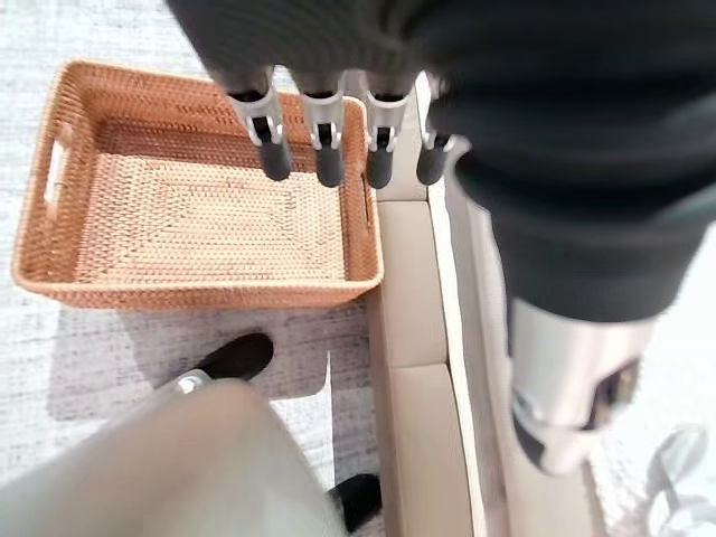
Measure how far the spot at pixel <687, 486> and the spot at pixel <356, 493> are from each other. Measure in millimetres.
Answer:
About 447 millimetres.
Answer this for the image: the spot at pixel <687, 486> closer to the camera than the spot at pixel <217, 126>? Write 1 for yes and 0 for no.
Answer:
1
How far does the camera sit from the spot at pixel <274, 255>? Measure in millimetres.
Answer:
About 565 millimetres.
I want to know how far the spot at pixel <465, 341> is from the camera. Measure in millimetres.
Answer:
About 443 millimetres.
